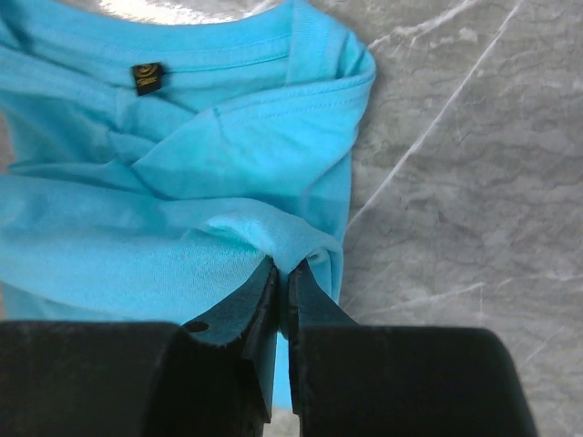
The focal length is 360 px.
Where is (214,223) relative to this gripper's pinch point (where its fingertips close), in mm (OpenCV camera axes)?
(-29, -16, -2)

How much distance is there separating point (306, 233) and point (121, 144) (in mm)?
122

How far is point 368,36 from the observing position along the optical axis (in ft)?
0.56

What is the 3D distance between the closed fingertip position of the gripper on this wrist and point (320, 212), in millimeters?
50

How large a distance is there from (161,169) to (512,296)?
0.699 ft

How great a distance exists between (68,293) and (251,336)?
0.13m

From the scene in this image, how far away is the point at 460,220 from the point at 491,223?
0.055ft

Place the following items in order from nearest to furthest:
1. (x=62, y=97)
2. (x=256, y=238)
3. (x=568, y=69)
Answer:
(x=256, y=238) < (x=568, y=69) < (x=62, y=97)

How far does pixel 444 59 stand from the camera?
17.0cm

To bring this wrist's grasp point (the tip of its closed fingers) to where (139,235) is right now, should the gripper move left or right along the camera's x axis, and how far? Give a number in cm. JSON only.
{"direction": "left", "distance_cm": 6.5}

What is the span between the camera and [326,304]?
0.296ft

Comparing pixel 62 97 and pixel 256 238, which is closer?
pixel 256 238

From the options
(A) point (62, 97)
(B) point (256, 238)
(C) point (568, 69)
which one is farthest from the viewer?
(A) point (62, 97)

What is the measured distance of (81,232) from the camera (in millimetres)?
158

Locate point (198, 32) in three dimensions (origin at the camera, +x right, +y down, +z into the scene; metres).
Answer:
(-0.050, -0.092, 0.176)

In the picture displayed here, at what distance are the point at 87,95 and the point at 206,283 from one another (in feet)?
0.40

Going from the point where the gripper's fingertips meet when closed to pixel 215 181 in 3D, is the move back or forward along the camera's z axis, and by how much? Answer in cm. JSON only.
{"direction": "forward", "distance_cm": 4.3}

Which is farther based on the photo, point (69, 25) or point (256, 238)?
point (69, 25)

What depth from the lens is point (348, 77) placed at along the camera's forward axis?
162mm

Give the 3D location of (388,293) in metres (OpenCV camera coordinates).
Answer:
(0.055, 0.047, 0.217)

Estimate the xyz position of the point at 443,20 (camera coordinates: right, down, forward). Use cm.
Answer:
(6.7, -9.1, 16.5)

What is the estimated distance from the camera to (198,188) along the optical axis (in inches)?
7.71

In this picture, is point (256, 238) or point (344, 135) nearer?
point (256, 238)

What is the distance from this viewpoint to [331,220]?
0.633 feet

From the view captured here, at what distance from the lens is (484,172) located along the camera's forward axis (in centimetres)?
18.6

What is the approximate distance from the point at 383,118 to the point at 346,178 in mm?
36

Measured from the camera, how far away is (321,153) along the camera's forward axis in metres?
0.17
